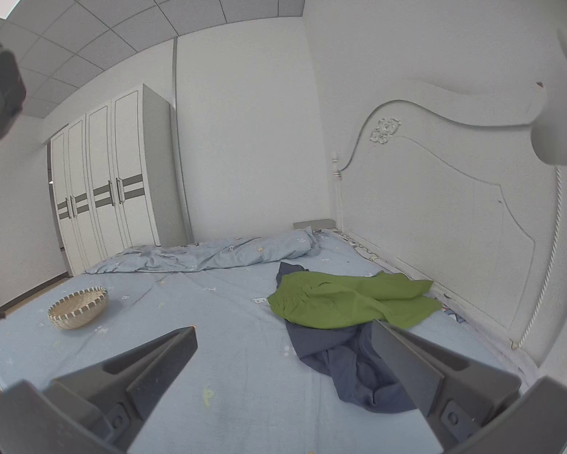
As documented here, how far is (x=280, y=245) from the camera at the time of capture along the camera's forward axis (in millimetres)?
987

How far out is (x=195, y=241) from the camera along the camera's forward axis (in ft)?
6.462

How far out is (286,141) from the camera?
1838 millimetres

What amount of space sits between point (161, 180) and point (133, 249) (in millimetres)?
715

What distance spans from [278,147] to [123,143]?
4.871 ft

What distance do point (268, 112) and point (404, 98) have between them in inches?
62.51

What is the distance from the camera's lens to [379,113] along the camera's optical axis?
2.155ft

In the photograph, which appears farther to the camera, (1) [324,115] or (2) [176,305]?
(1) [324,115]

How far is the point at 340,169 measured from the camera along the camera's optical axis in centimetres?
123.5

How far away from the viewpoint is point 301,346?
36.1 centimetres

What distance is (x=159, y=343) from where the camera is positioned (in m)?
0.062

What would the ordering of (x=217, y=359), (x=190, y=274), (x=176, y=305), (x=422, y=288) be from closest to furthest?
1. (x=217, y=359)
2. (x=422, y=288)
3. (x=176, y=305)
4. (x=190, y=274)

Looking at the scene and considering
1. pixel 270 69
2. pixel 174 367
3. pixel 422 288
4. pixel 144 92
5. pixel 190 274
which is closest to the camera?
pixel 174 367

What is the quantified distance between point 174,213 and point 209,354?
1713 millimetres

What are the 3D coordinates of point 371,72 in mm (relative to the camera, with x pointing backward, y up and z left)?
(-627, 660, -376)

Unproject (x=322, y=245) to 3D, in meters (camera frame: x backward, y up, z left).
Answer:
(-1.113, -0.108, -0.235)

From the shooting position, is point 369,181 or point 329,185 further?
point 329,185

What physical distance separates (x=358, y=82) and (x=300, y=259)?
947 mm

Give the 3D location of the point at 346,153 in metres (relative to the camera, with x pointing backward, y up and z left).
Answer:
(-1.111, 0.460, -0.391)

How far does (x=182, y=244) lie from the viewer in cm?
182.4

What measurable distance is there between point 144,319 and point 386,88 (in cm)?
118.7

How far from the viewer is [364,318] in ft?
1.173

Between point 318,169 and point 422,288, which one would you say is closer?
point 422,288
